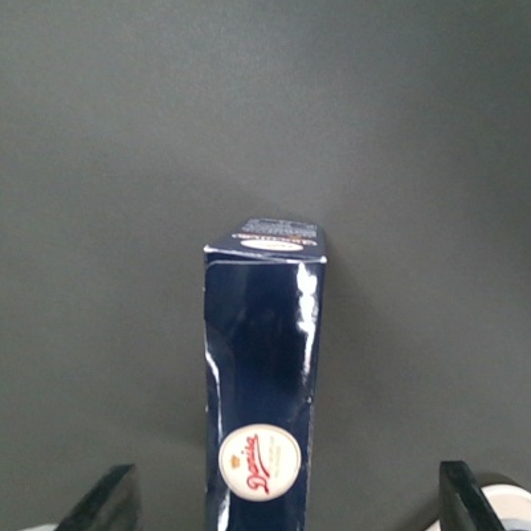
Your fingertips get to the box at (266, 397) if you move the hand 0.6 cm left, 1.9 cm up and 0.8 cm forward.
